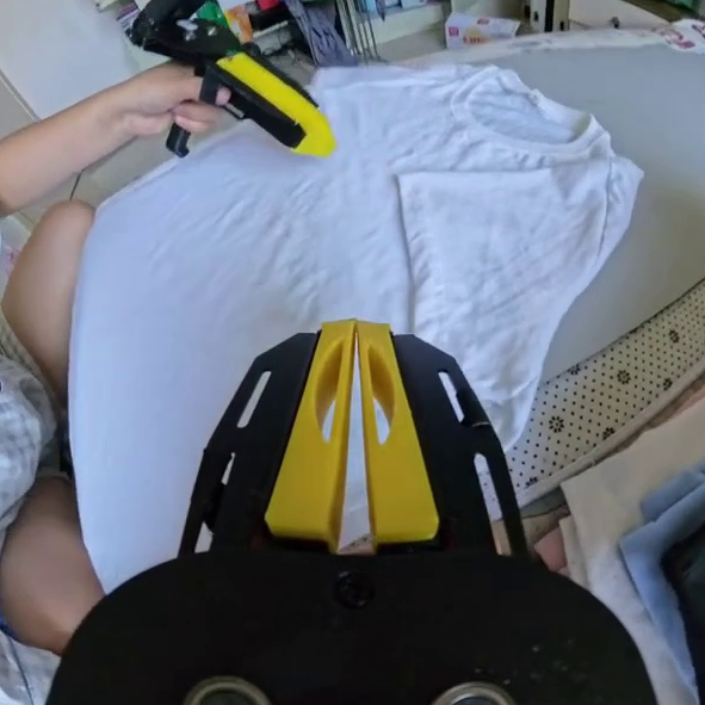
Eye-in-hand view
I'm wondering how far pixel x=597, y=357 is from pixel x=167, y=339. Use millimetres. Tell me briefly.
A string stretched from pixel x=167, y=339 to pixel x=597, y=357 would measure 627 mm.
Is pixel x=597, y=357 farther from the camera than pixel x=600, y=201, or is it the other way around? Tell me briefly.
Between pixel x=597, y=357 and pixel x=600, y=201, the more distant from the lens is pixel x=600, y=201.
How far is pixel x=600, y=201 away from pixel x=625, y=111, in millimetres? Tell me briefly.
The straight-line distance between pixel x=600, y=201 and pixel x=625, y=111 is 401 mm.
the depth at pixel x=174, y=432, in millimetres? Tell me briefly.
From the viewpoint of this photo, pixel x=174, y=432 is 459 mm away.
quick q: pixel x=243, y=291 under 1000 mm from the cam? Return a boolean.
true
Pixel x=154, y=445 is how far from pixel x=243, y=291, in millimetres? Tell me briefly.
distance from pixel x=243, y=291 to pixel x=154, y=445 is roughly 274 mm
